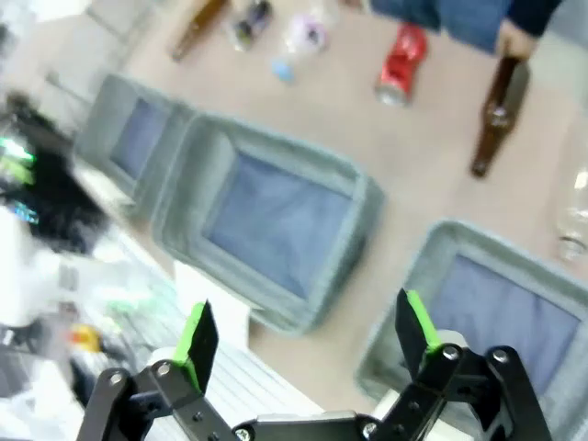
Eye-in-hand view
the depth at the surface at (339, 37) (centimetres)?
Approximately 53.1 centimetres
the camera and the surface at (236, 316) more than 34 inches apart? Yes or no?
No
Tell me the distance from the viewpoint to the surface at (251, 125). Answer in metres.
Approximately 0.445 metres
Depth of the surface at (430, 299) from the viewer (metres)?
Approximately 0.393 metres
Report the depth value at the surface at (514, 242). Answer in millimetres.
Approximately 370 millimetres
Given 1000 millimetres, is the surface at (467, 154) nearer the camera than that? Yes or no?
Yes
